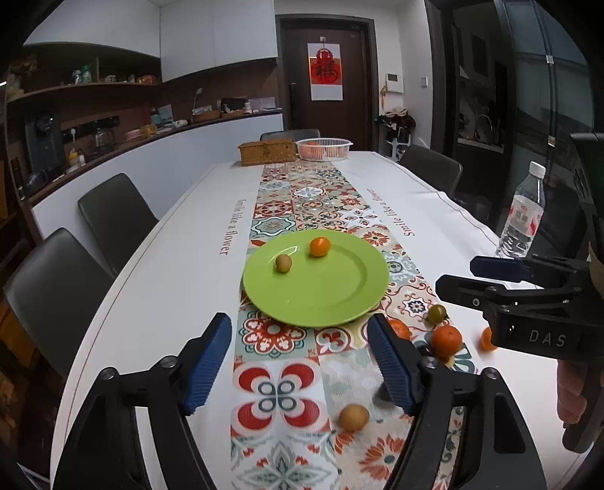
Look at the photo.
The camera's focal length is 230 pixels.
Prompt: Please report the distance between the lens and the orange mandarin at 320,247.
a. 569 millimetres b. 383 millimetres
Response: b

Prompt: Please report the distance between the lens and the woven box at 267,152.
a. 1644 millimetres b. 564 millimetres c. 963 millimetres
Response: c

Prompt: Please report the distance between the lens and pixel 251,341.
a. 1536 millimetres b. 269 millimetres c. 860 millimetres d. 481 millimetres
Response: b

